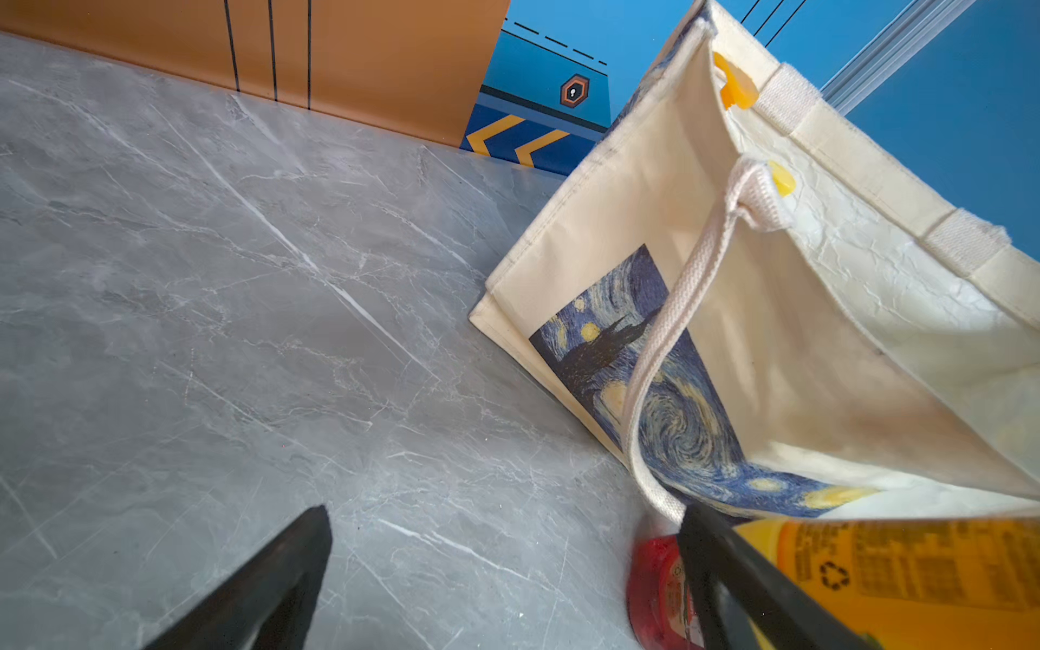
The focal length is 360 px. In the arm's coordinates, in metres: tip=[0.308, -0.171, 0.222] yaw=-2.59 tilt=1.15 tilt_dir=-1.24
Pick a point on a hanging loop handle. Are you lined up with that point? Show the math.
Hanging loop handle: pixel (675, 337)
Where the gripper would land if it went straight down: (376, 572)
Gap right in the picture ≈ 0.100 m
Gap up in the picture ≈ 0.088 m
Picture right, in the arm's axes = (cos(yaw), sin(yaw)) = (cos(-2.59), sin(-2.59)) = (-0.852, -0.524)
Picture up, in the arm's axes = (-sin(yaw), cos(yaw)) = (0.524, -0.852)
Move = gap right · picture right + gap up · picture up = 0.100 · (-0.852, -0.524) + 0.088 · (0.524, -0.852) = (-0.039, -0.127) m
New position = tip + move = (0.308, -0.171) + (-0.039, -0.127) = (0.269, -0.298) m
Length of the move = √((-0.039)² + (-0.127)²) = 0.133 m
Lined up (within 0.02 m)? 0.133 ≥ 0.02, so no
